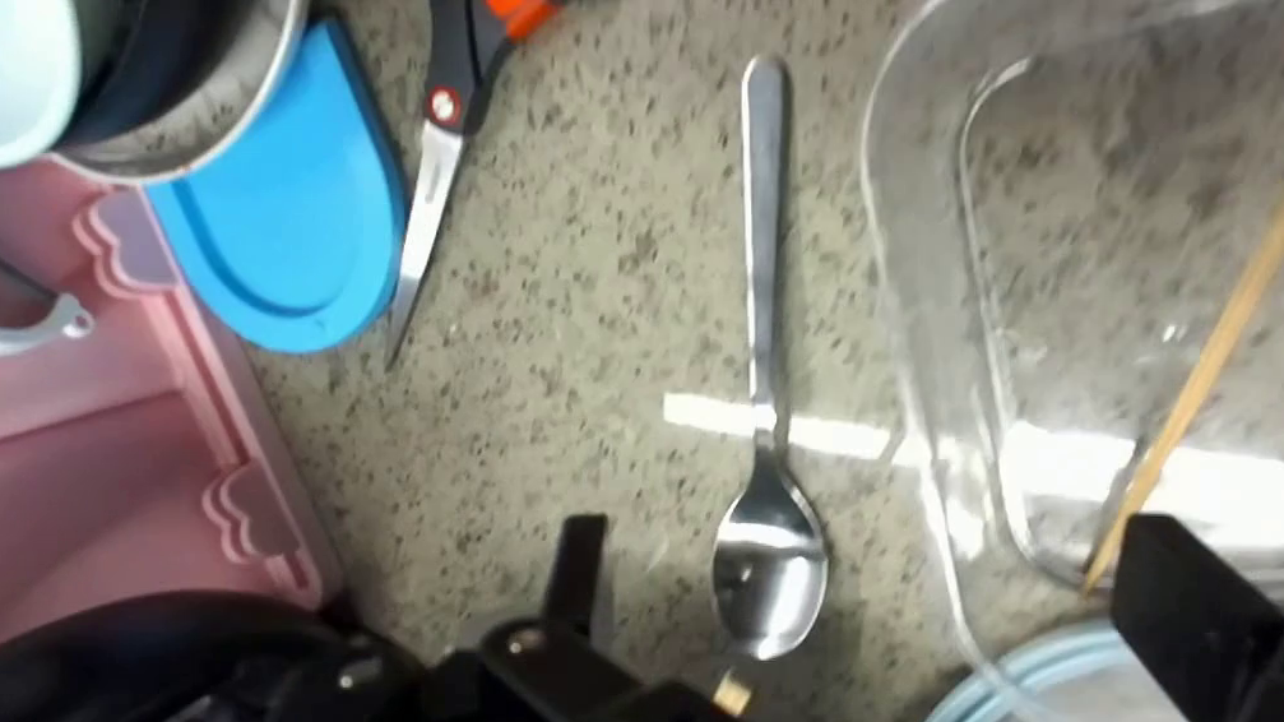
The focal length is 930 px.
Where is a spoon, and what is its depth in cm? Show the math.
Pixel: (772, 544)
Edge pixels: (770, 58), (770, 658)
Apparent span = 658 − 58 = 600 px
Physical span ≈ 18.5 cm
Depth = focal length × physical span ÷ apparent span = 930 × 18.5 ÷ 600 = 28.7 cm
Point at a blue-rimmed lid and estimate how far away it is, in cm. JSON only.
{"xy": [284, 218], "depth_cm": 34.4}
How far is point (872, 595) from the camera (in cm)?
31.0
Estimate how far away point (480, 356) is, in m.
0.339
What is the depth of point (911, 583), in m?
0.304
